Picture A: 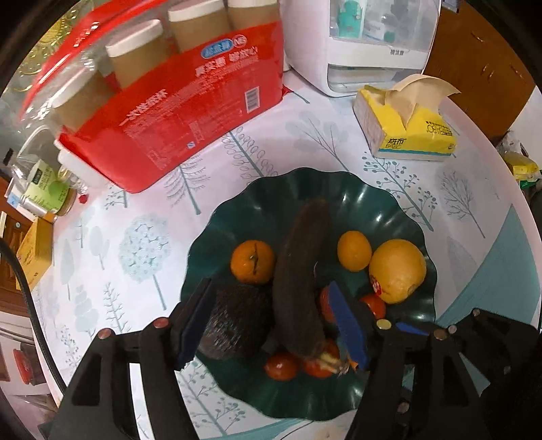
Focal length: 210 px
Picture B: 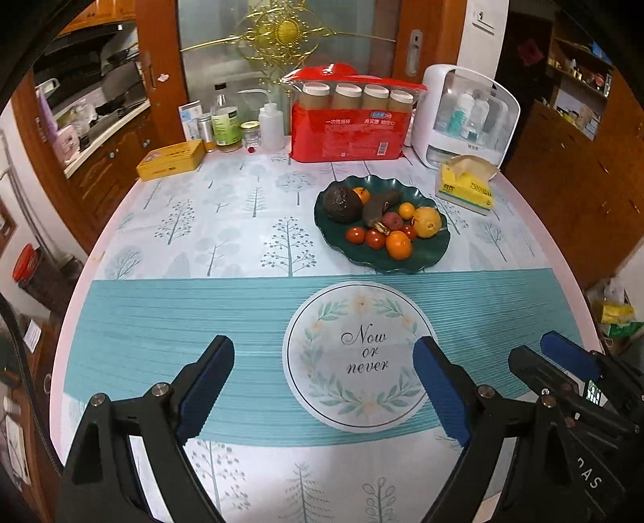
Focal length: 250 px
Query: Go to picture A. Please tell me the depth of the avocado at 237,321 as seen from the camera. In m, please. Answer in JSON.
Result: {"answer_m": 0.13}
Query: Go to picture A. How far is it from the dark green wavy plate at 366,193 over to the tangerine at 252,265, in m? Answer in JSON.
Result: {"answer_m": 0.13}
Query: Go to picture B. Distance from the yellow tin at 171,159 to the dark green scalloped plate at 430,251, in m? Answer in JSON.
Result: {"answer_m": 0.62}
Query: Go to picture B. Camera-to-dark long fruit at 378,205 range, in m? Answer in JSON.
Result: {"answer_m": 0.39}
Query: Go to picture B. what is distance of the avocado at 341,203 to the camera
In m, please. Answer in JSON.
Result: {"answer_m": 0.38}
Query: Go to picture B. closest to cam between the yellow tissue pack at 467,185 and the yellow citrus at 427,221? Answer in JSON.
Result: {"answer": "yellow citrus"}
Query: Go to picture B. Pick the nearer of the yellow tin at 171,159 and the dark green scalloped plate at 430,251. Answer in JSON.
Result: {"answer": "dark green scalloped plate"}
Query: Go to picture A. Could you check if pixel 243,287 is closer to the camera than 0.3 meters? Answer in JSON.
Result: {"answer": true}
